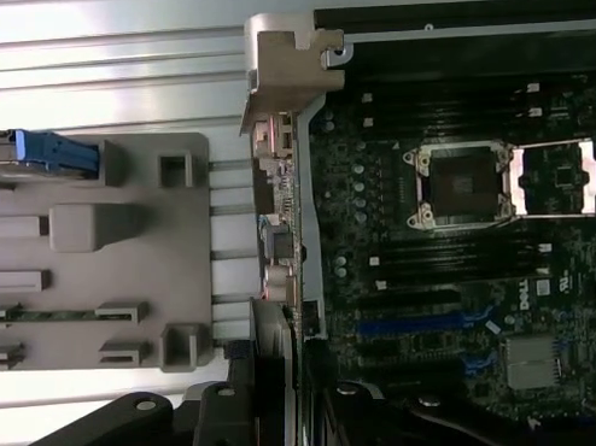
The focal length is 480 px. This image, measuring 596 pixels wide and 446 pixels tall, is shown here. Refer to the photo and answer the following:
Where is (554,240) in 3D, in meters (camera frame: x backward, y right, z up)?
(-0.431, 0.225, -0.015)

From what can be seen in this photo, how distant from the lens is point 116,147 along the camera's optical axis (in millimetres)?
395

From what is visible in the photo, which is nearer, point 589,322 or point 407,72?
point 407,72

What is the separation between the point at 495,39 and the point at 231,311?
11.67 inches

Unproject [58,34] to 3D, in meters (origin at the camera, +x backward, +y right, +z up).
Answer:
(-0.405, -0.215, 0.169)

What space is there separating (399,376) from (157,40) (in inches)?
14.44

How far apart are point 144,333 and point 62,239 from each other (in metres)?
0.170

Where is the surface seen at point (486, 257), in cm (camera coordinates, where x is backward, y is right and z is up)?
(-42.4, 16.3, -3.0)

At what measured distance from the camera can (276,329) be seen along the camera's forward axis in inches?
5.77

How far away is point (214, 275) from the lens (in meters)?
0.425

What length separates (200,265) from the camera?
0.419 metres

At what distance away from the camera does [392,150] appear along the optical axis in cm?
41.3

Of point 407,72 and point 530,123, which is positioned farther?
point 530,123

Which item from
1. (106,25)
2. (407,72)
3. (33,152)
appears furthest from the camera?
(106,25)

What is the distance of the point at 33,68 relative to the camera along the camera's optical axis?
405 mm

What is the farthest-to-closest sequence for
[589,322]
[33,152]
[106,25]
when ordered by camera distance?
1. [589,322]
2. [106,25]
3. [33,152]

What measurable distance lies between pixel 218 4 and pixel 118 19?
91 mm

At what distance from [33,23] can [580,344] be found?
56.7cm

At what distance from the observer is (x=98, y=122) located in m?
0.411

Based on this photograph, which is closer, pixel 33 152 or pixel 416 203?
pixel 33 152

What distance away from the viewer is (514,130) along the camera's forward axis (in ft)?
1.383

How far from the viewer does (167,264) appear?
416 millimetres

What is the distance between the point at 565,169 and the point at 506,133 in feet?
0.206
